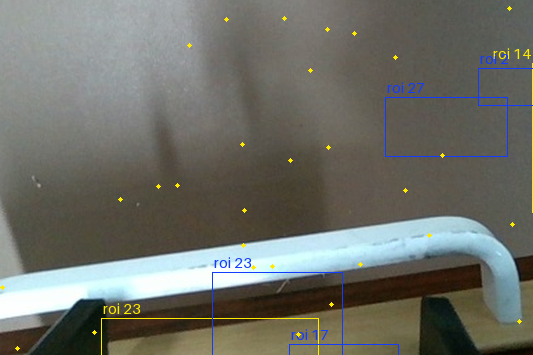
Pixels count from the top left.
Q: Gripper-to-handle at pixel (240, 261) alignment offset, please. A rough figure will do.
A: Just 0.01 m to the left and 0.02 m up.
